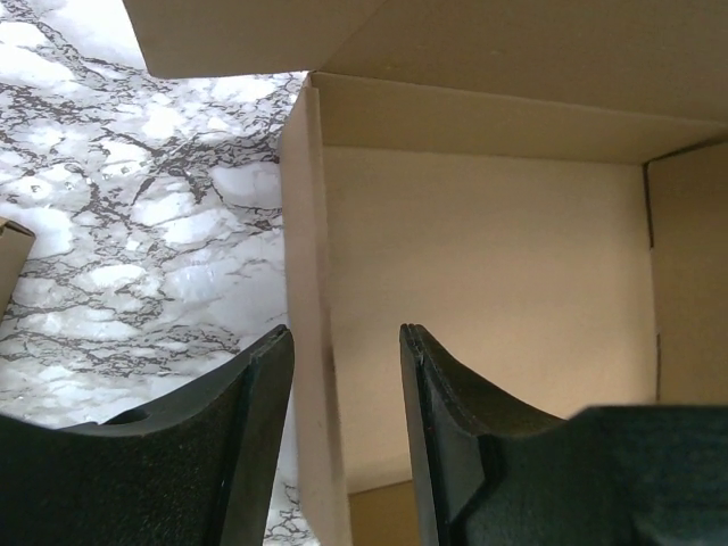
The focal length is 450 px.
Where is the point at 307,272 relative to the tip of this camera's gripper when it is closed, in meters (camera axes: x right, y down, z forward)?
(-0.016, -0.021, 0.020)

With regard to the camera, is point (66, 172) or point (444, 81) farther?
point (66, 172)

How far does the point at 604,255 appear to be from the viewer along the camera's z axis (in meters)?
0.293

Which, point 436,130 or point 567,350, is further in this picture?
point 567,350

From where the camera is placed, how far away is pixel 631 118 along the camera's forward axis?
214 millimetres

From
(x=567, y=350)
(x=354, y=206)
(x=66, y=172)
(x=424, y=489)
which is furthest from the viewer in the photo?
(x=567, y=350)

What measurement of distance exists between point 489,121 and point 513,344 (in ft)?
0.426

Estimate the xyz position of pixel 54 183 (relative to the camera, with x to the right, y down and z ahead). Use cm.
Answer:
(-13.0, -4.0, 18.3)

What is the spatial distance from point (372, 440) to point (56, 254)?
0.553 feet

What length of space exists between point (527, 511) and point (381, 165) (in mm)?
207

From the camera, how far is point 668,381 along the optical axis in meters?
0.303

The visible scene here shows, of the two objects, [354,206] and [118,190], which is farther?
[354,206]

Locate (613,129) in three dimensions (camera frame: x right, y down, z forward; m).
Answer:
(0.127, -0.077, 0.228)

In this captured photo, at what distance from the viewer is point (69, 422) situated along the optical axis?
0.596 ft

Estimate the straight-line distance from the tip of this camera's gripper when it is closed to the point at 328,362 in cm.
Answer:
1.2

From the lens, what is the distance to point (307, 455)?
189 millimetres

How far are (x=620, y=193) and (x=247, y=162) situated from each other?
244mm

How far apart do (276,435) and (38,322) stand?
12.7 centimetres

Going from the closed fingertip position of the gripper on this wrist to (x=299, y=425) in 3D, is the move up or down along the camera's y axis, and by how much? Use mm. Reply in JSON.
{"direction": "down", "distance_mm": 48}

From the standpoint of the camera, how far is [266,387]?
0.106 metres

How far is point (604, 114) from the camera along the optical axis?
204 millimetres

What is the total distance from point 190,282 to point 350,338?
81 mm

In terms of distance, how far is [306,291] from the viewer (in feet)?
0.569

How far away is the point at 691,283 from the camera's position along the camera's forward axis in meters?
0.282

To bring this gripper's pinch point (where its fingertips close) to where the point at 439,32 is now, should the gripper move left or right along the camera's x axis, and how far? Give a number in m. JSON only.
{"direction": "right", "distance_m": 0.028}

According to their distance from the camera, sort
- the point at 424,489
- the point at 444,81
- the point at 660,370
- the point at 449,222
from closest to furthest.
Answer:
1. the point at 424,489
2. the point at 444,81
3. the point at 449,222
4. the point at 660,370

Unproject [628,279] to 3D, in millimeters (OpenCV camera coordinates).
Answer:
(177, 0, 301)
